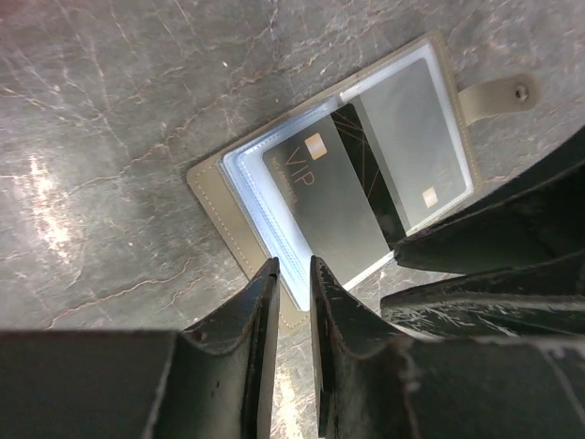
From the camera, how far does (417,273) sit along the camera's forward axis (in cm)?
23.9

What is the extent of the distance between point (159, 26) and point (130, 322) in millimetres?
132

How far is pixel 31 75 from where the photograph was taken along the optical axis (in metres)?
0.141

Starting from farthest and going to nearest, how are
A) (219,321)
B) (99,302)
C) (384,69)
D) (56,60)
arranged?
1. (384,69)
2. (99,302)
3. (56,60)
4. (219,321)

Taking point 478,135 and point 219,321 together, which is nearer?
point 219,321

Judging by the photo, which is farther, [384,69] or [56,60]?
[384,69]

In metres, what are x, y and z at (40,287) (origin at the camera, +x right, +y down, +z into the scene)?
(-0.106, 0.029, 0.155)

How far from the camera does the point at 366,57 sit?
19.5 centimetres

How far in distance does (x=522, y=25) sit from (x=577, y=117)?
0.092 metres

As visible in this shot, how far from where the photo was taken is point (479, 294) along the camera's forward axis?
0.116 meters

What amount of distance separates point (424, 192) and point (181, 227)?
5.47 inches

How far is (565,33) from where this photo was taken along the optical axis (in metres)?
0.253

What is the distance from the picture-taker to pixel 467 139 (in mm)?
232

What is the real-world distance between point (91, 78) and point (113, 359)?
0.494 feet

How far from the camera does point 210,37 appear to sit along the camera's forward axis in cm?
16.3

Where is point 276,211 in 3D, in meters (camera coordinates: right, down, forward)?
(-0.008, -0.004, 0.180)

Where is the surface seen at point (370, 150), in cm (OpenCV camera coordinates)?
(4.2, -3.6, 19.5)

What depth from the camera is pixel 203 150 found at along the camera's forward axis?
171mm

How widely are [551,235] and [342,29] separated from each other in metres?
0.136

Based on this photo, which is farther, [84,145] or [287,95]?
[287,95]

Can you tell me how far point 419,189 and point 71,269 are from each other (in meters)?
0.183

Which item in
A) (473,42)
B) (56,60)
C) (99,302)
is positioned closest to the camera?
(56,60)

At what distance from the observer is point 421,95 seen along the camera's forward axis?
208 mm
